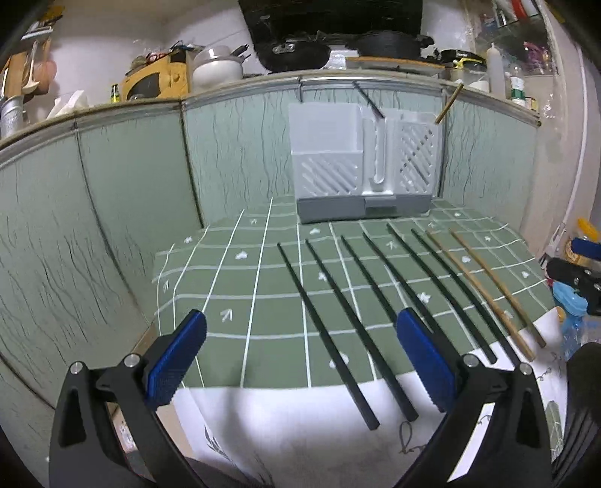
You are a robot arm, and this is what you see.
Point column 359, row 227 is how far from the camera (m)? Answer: Roughly 0.333m.
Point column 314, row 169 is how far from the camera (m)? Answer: Roughly 0.315m.
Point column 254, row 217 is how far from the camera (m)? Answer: Roughly 0.385m.
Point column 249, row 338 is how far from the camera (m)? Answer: Roughly 0.180m.
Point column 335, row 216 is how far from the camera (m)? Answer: Roughly 0.346m.
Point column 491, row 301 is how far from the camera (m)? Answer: Roughly 0.180m.
